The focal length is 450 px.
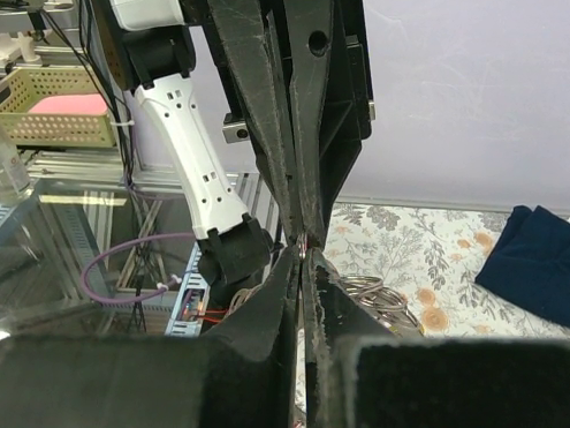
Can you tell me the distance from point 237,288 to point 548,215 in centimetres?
54.3

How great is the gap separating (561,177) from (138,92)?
0.765 metres

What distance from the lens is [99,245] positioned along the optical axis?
0.761 metres

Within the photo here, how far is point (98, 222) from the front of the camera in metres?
0.803

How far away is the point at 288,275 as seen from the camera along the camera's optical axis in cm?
11.5

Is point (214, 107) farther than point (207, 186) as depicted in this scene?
Yes

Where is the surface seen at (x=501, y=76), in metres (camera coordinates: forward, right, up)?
(0.717, 0.357, 0.226)

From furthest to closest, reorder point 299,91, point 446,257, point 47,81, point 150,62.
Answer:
point 47,81
point 446,257
point 150,62
point 299,91

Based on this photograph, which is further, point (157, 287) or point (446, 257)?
point (446, 257)

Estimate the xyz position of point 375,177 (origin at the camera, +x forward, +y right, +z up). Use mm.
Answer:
(873, 178, 72)

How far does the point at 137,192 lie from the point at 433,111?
0.566 metres

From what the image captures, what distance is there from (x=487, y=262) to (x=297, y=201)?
61.6 centimetres

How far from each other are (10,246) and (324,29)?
0.760 metres

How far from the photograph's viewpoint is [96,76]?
0.757 meters

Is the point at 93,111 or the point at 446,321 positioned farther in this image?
the point at 93,111

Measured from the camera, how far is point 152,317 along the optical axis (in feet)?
2.130

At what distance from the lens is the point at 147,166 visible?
0.905 m

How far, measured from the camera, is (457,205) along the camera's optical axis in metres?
0.854

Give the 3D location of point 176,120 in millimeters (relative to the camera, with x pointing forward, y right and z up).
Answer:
(531, -127, 109)

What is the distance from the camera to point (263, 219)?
0.801 meters

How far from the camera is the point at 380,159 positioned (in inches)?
33.39

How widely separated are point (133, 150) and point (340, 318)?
0.846m

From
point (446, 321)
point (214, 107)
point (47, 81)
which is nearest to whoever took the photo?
point (446, 321)
